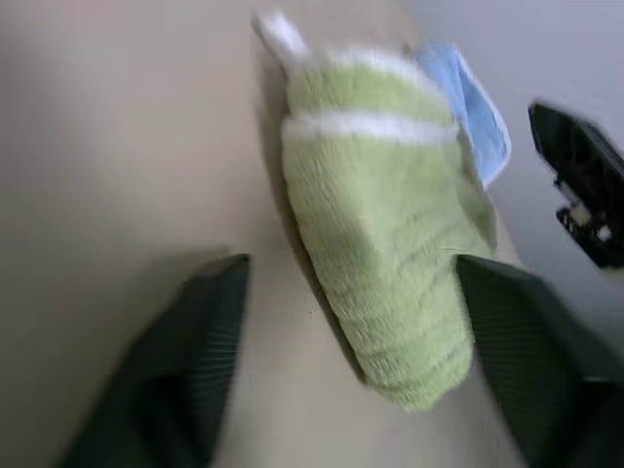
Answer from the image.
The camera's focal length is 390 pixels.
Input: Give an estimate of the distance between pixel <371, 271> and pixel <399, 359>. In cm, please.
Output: 3.6cm
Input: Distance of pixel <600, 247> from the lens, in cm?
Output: 22.8cm
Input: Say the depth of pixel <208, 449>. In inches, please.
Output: 2.8in
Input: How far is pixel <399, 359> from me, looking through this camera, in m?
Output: 0.144m
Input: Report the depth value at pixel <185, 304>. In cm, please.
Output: 7.2cm
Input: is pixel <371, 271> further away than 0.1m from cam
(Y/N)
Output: Y
